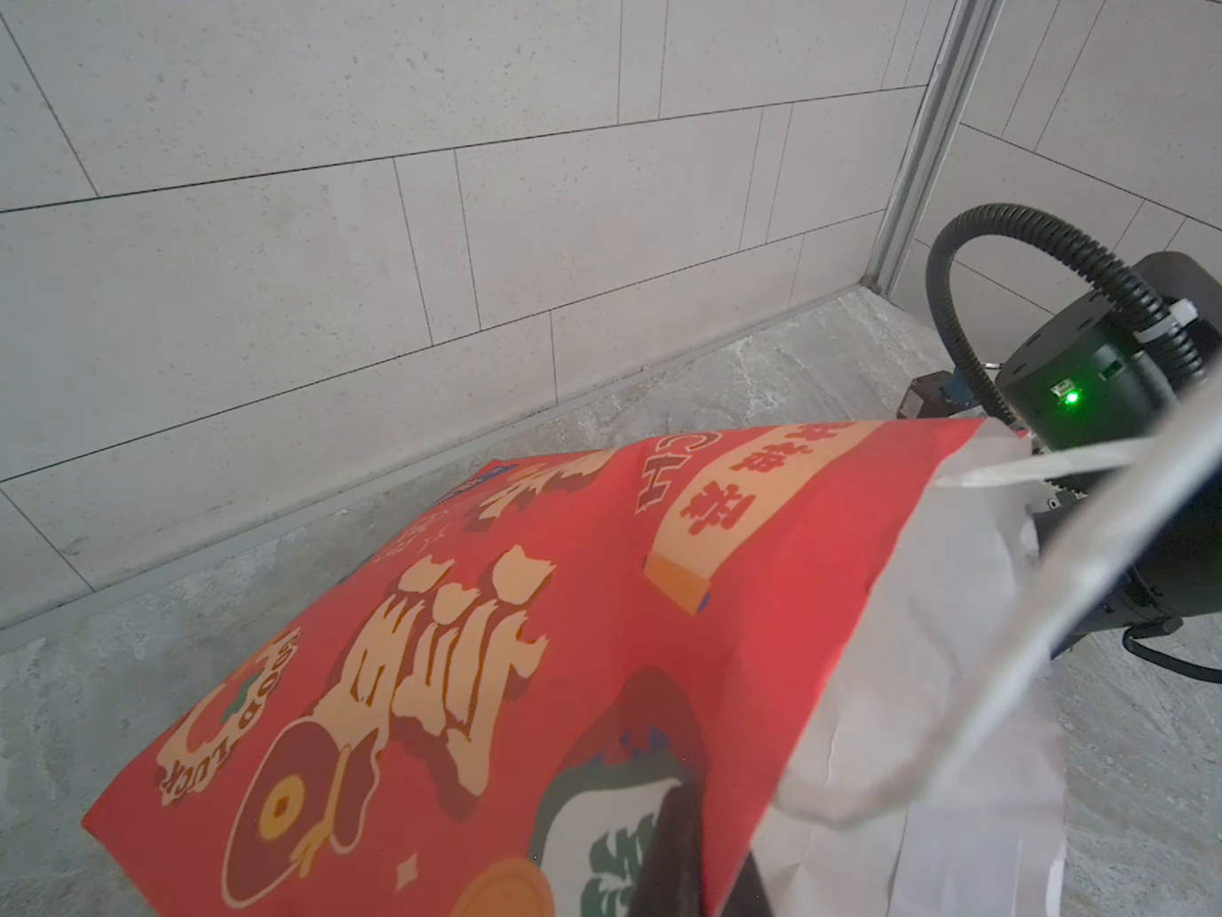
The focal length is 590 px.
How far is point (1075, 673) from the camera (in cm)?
41.5
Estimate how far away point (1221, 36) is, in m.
0.506
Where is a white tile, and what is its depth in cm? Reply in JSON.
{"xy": [69, 327], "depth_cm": 30.5}
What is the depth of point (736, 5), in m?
0.449
